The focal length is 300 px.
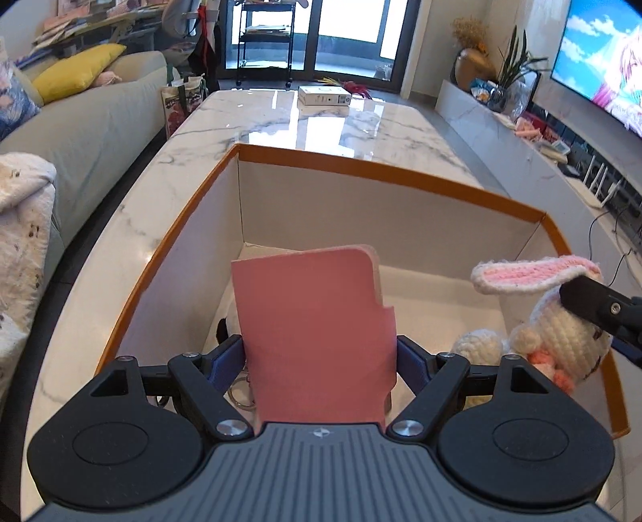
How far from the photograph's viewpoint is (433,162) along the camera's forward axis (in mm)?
413

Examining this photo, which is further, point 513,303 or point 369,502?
point 513,303

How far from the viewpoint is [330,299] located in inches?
4.67

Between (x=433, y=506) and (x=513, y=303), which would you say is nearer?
(x=433, y=506)

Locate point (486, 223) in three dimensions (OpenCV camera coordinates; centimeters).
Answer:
(13.8, -3.7, 21.3)

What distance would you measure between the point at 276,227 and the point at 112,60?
1.226 m

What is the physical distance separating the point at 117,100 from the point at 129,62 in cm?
43.3

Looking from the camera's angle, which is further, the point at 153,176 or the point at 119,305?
the point at 153,176

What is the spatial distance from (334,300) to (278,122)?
42.3cm

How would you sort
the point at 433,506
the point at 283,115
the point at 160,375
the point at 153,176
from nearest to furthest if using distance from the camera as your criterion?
1. the point at 433,506
2. the point at 160,375
3. the point at 153,176
4. the point at 283,115

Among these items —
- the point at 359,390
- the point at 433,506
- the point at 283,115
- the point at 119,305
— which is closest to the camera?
the point at 433,506

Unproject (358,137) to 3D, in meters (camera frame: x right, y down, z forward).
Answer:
(0.064, -0.209, 0.437)

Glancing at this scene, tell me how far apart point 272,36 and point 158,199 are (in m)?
1.871

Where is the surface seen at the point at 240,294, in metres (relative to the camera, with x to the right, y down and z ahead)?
(-0.034, 0.011, 0.124)

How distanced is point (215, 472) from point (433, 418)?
0.166 feet

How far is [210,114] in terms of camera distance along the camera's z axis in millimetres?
458

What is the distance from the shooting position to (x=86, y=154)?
520mm

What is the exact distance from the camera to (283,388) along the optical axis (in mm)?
121

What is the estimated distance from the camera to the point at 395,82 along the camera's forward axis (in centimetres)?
234.2

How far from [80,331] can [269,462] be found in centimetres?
21.0

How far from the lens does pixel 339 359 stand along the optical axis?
118 millimetres

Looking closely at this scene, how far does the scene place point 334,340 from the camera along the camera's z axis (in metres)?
0.119

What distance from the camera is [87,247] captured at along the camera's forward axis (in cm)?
68.1
